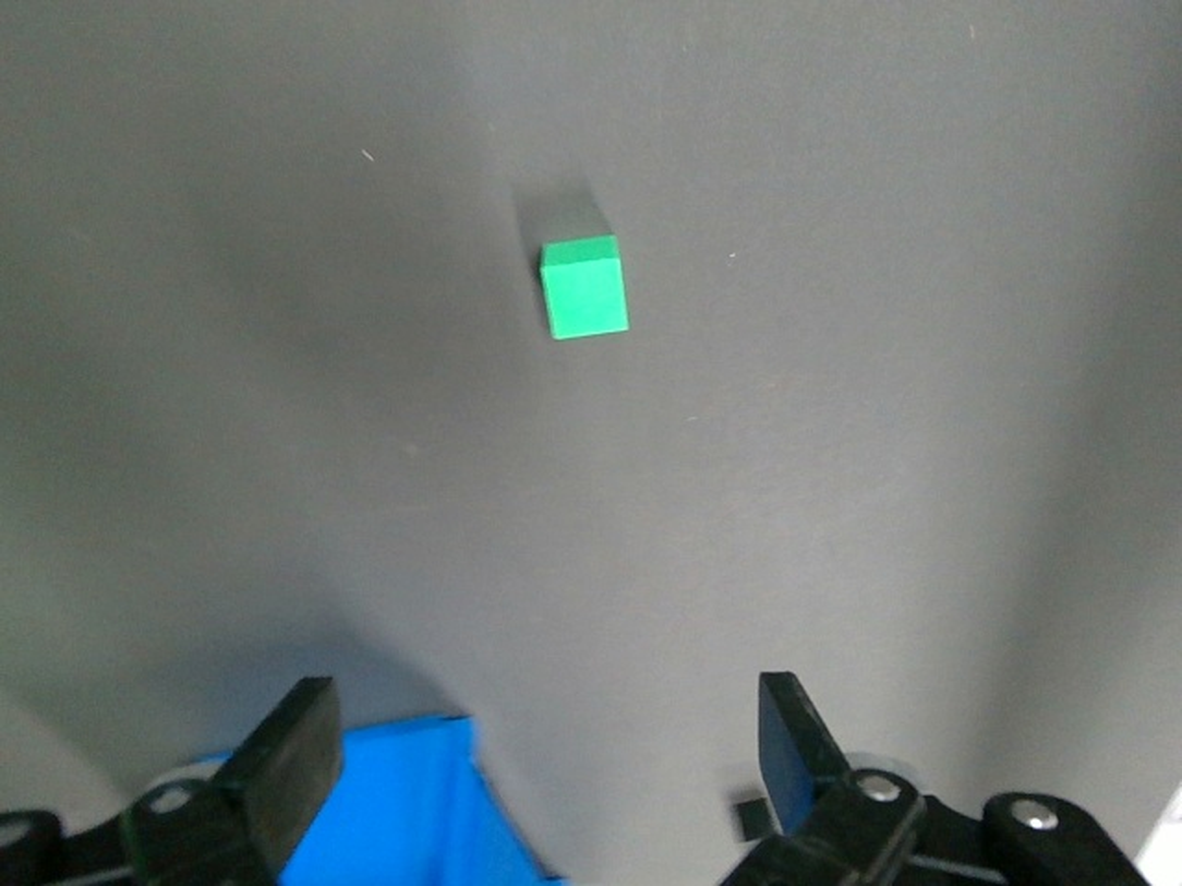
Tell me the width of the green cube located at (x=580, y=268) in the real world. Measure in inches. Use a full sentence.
The green cube located at (x=580, y=268) is roughly 1.4 inches across.
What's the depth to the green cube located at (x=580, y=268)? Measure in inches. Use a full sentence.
Along the camera's viewing axis, the green cube located at (x=580, y=268) is 12.7 inches out.
